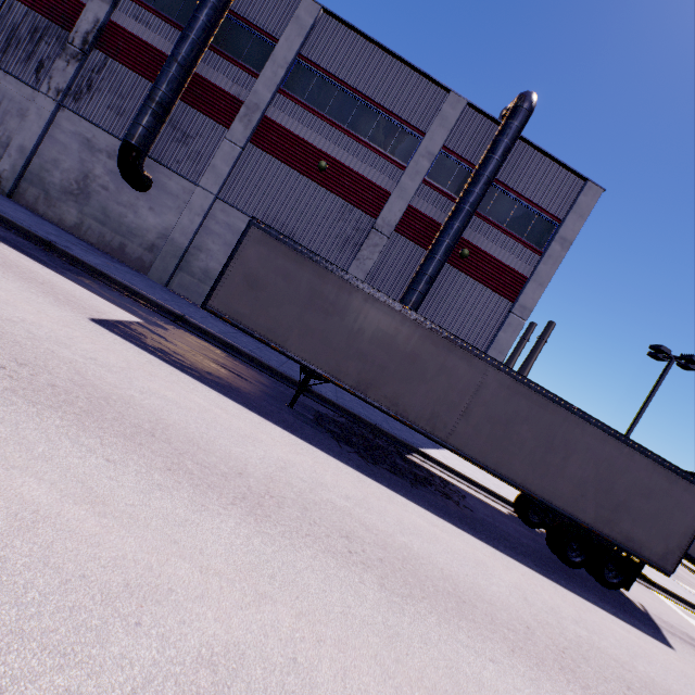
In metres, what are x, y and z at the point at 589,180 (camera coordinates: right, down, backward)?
(11.89, -8.20, -17.09)

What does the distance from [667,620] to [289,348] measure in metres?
13.7

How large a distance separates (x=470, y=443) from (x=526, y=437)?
1.57 m

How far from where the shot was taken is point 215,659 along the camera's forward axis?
98.0 inches

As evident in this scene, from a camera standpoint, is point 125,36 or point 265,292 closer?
point 265,292

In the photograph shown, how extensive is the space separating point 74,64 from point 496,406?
22.7 m

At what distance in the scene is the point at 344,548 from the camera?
4676mm

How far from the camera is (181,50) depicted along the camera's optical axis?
563 inches

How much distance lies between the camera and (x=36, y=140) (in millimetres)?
15781

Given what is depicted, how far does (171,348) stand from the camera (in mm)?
8883

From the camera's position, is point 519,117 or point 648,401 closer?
point 519,117

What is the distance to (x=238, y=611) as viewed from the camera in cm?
294

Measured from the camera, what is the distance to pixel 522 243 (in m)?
17.3

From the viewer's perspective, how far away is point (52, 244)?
11.8 meters

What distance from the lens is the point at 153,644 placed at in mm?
2367

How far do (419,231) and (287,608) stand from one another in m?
16.5

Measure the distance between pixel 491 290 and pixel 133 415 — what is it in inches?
652

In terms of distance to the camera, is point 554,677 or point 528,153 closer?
point 554,677

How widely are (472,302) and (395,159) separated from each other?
7.92 meters

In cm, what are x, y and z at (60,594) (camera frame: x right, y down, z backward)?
(-194, 167, -234)

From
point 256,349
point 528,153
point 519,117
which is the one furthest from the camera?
point 528,153

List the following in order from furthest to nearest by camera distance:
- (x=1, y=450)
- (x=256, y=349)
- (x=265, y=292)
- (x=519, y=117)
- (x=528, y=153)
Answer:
1. (x=528, y=153)
2. (x=519, y=117)
3. (x=256, y=349)
4. (x=265, y=292)
5. (x=1, y=450)

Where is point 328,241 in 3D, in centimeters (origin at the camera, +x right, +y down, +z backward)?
(-92, -514, -1686)
